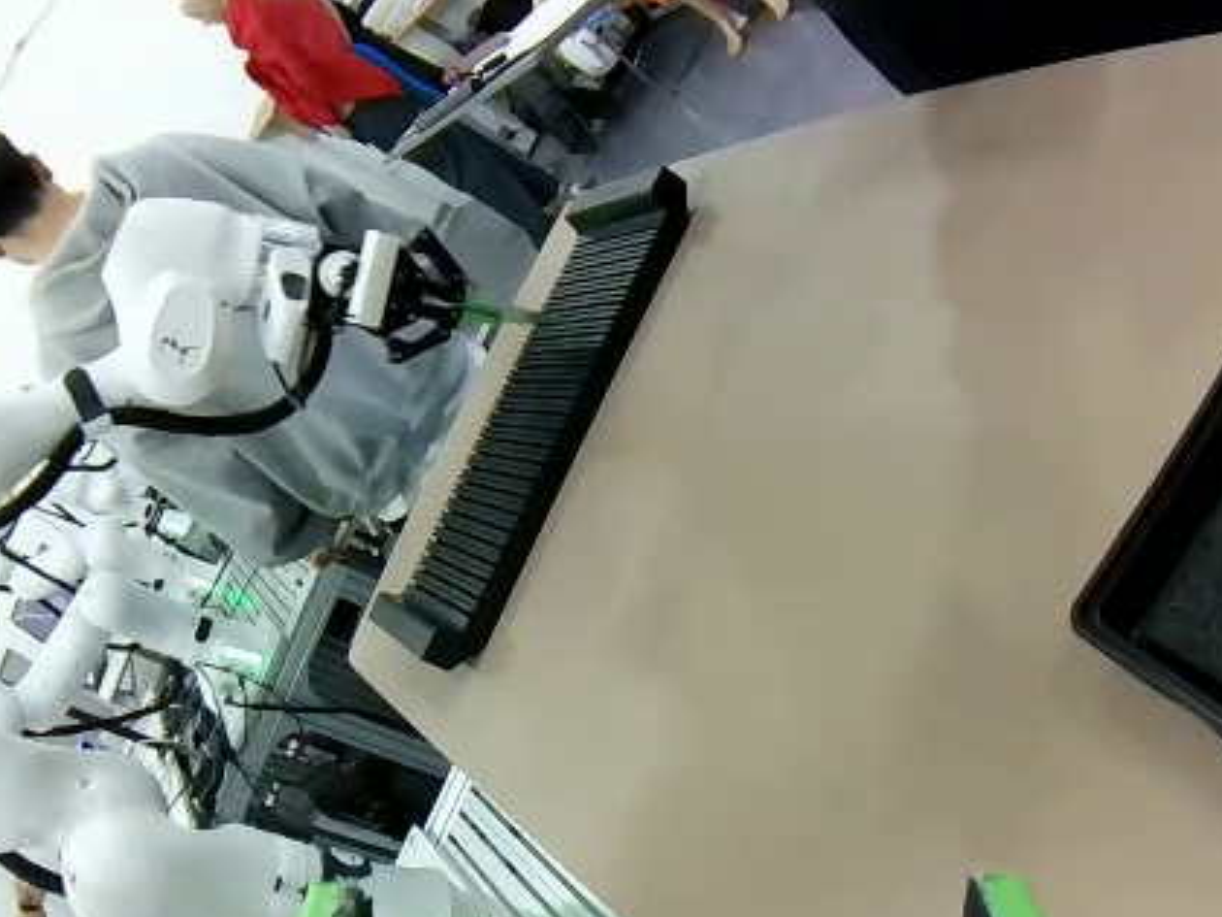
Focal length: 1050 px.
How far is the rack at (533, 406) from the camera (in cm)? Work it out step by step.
Physical span ~ 47.0 cm
Opposite edges: (414, 653), (652, 176)
Span in pixels = sqrt((652 - 414)**2 + (653 - 176)**2) = 533 px
Distance from the camera = focal length * physical span / span in pixels = 1050 * 47.0 / 533 = 92.6 cm
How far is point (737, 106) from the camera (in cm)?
296.2
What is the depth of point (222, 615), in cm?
211.2
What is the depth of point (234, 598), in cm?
227.7
